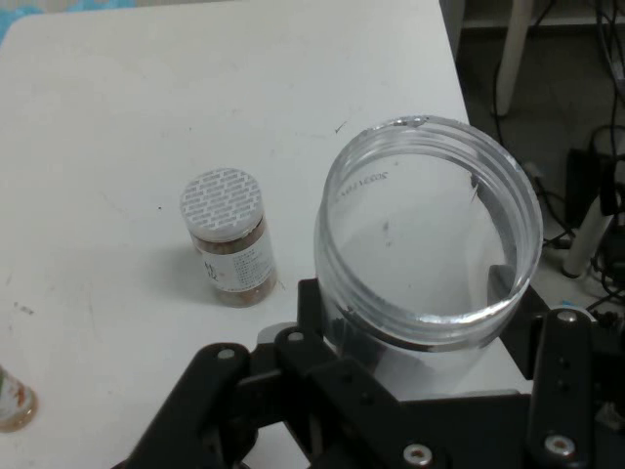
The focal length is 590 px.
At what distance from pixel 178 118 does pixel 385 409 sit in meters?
0.630

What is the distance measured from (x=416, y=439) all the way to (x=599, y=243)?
1.094 m

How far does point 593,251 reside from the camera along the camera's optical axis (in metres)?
1.088

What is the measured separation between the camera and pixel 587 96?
143.8cm

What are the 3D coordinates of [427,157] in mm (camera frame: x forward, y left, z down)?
(190, -37, -25)

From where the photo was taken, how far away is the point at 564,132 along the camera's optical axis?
1.378m

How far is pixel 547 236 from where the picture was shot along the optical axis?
3.995 feet

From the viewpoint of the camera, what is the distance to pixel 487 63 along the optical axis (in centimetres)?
153.5

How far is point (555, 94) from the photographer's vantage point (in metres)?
1.452

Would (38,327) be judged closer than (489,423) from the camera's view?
No

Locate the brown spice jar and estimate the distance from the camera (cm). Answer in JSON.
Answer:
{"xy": [226, 238], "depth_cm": 45.2}

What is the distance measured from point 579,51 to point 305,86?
1.115 m

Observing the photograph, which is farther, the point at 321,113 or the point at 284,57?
the point at 284,57

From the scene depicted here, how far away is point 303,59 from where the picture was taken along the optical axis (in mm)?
739

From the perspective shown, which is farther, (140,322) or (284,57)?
(284,57)

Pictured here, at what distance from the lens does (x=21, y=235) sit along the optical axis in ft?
1.969

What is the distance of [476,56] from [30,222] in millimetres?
1268

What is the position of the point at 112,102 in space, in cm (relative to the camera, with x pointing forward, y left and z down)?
(71.2, 24.0, -15.8)
